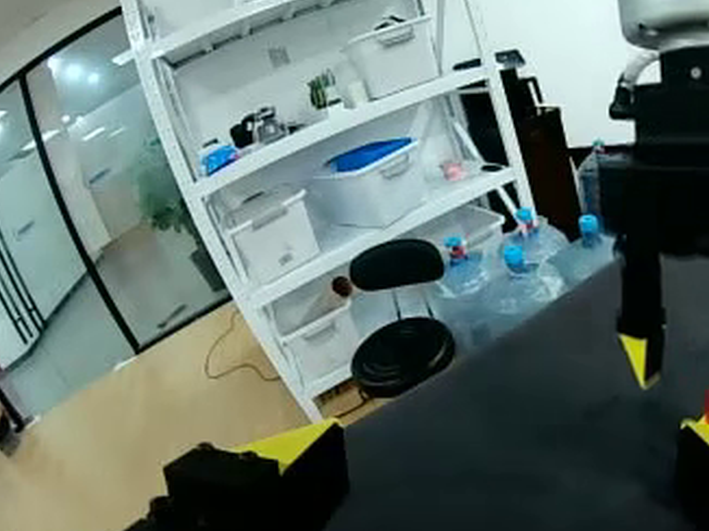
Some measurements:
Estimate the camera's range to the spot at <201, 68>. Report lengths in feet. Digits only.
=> 5.5
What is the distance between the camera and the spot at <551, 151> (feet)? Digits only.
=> 5.9
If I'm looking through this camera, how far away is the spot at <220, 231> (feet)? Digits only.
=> 5.1
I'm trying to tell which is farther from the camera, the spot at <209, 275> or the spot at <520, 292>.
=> spot at <209, 275>
